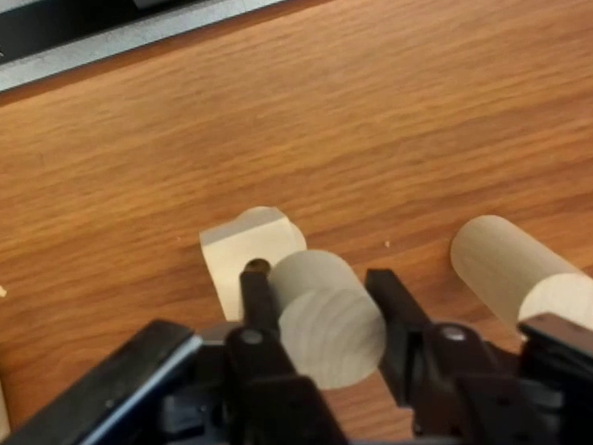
How far apart are pixel [12, 422] and the cylindrical block @ [331, 339] in real space, point to point? 18.5 centimetres
what's the real distance the square block @ [227, 254] to pixel [496, 385] 11.0 centimetres
how far pixel [481, 44] from pixel [63, 80] 17.4 centimetres
What depth does the camera see the cylindrical block @ [331, 339] at? 15.4 centimetres
